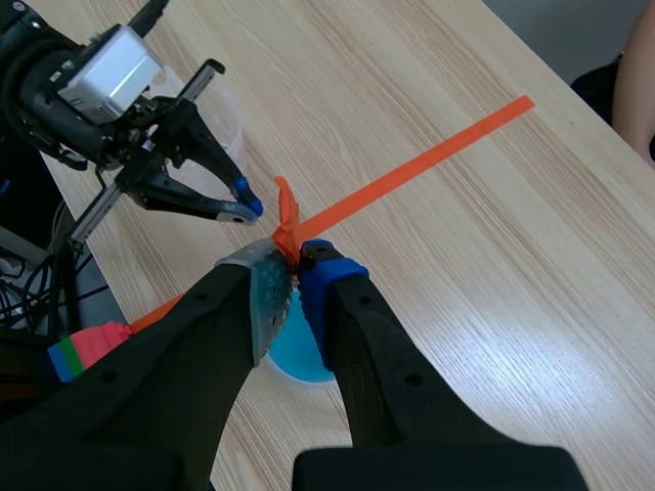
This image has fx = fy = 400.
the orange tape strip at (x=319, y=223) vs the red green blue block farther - The orange tape strip.
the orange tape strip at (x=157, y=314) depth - 38.5 cm.
